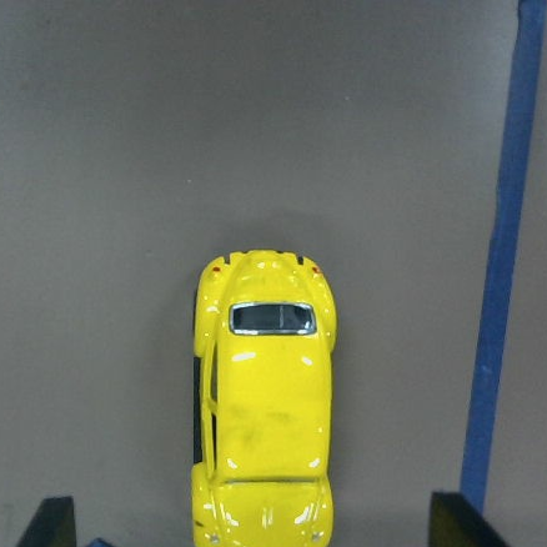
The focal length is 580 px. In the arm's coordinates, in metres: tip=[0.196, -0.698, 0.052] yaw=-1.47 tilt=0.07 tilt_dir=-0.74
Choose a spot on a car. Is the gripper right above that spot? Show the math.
Car: pixel (266, 309)
Where the gripper would land: (242, 485)
Offset right in the image: about 0.009 m
Offset up in the image: about 0.055 m
Image right, in the arm's axes = (cos(yaw), sin(yaw)) = (cos(-1.47), sin(-1.47)) = (0.101, -0.995)
Image up, in the arm's axes = (-sin(yaw), cos(yaw)) = (0.995, 0.101)
Move = offset right * image right + offset up * image up = 0.009 * (0.101, -0.995) + 0.055 * (0.995, 0.101) = (0.056, -0.003) m
Target = tip + move = (0.196, -0.698) + (0.056, -0.003) = (0.252, -0.701) m
Length of the move = sqrt(0.056^2 + (-0.003)^2) = 0.056 m
Lined up (within 0.02 m)? 0.056 >= 0.02, so no
